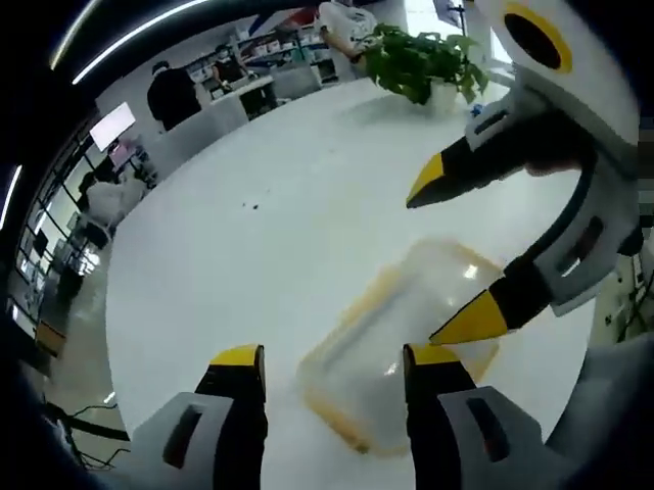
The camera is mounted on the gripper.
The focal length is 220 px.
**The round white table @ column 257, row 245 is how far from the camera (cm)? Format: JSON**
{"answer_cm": 32.0}

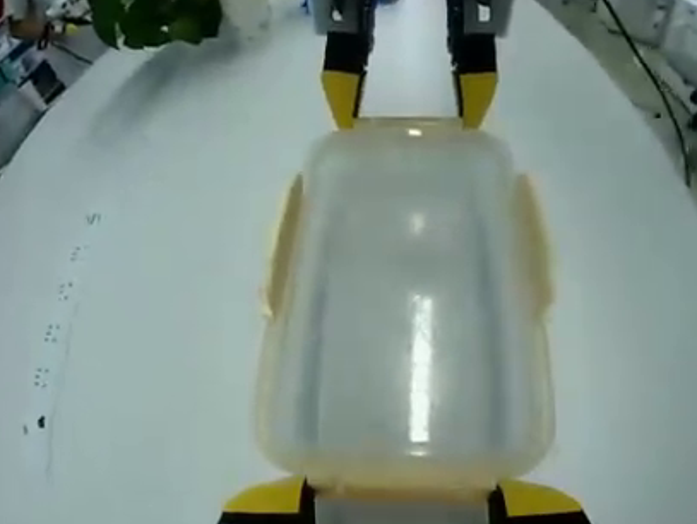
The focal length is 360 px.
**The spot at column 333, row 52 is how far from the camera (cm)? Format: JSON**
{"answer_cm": 17.1}

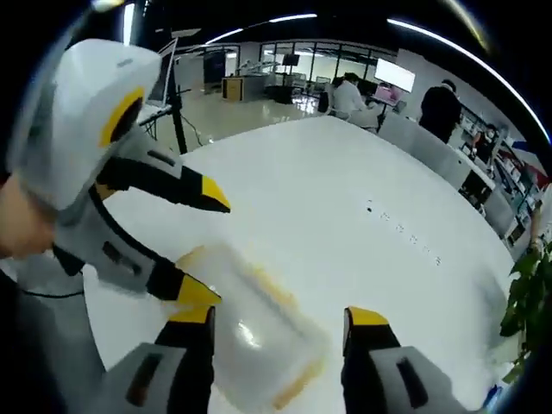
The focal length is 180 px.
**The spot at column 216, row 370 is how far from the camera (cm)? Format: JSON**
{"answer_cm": 15.8}

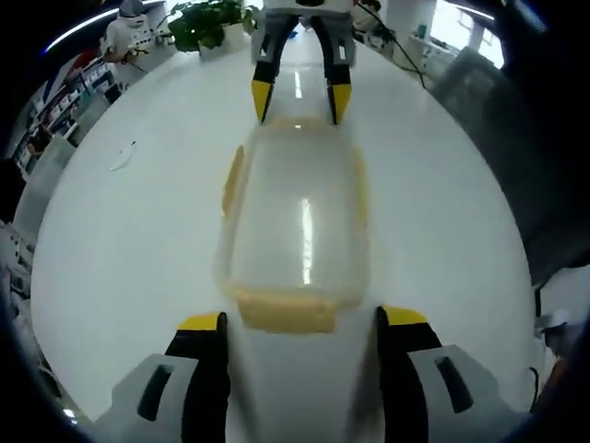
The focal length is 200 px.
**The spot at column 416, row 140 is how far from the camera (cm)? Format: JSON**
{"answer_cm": 20.4}

